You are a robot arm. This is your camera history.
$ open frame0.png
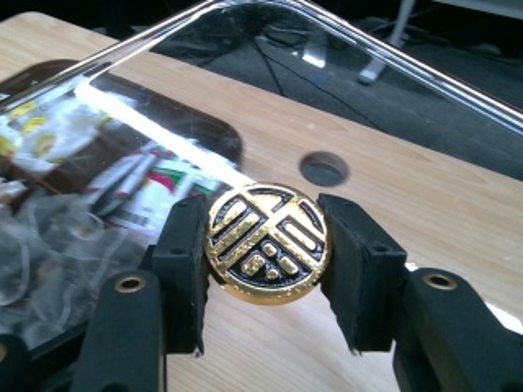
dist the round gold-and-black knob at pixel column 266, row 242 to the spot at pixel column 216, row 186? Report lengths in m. ~0.183 meters
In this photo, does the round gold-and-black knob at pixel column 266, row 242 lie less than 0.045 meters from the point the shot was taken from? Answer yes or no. no
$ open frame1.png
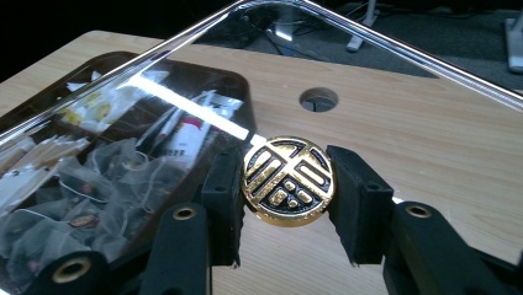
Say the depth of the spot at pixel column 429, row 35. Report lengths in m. ~1.599 meters
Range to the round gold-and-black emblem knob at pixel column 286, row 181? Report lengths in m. ~0.091 meters
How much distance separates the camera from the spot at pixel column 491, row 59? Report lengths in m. ~1.380 meters
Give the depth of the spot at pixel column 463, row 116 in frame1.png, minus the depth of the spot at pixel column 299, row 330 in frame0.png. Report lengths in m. 0.041 meters
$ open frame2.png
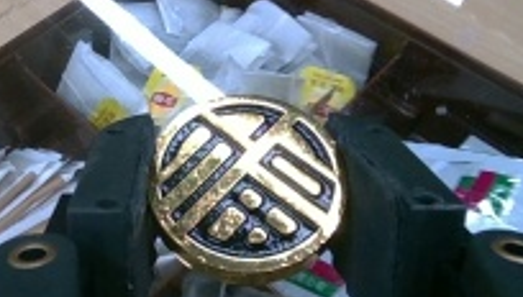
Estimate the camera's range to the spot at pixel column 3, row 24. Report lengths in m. ~0.326 meters
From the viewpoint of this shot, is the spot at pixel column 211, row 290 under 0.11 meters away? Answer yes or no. no
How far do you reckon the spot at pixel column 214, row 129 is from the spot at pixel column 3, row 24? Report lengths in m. ~0.284 meters
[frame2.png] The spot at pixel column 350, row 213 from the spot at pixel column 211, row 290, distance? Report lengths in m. ~0.110 meters
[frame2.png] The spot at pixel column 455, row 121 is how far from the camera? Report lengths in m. ~0.261 meters
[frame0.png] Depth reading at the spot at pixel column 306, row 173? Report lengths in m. ~0.357 meters
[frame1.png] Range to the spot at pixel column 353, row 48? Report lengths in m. ~1.555 meters
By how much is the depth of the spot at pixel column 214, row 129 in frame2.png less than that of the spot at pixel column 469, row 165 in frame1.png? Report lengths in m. 0.162 meters
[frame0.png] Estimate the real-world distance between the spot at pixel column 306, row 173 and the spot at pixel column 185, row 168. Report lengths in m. ~0.131 meters
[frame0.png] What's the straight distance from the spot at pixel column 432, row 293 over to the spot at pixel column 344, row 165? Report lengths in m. ~0.310 meters
